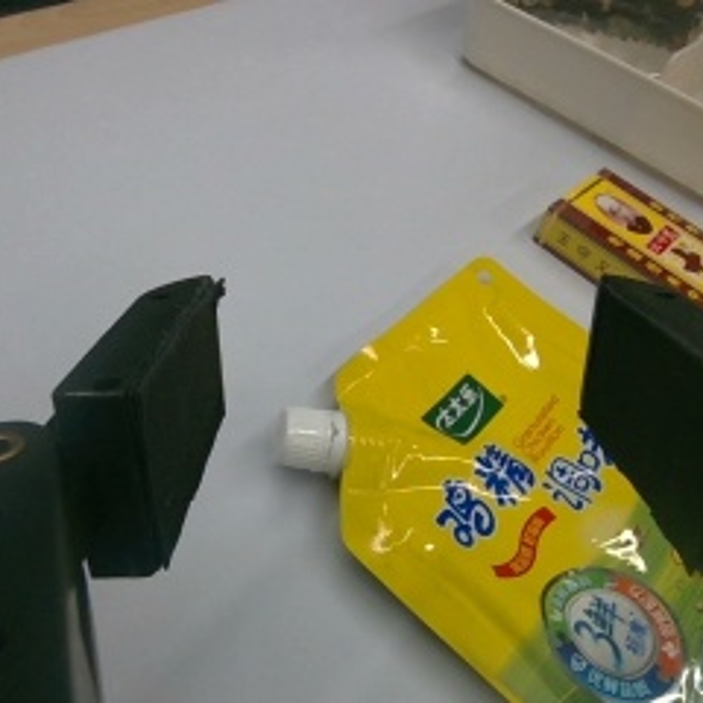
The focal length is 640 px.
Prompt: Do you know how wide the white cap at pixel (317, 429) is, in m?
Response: 0.021 m

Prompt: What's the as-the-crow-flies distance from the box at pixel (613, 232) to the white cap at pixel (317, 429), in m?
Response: 0.189 m

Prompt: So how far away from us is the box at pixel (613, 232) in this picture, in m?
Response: 0.308 m

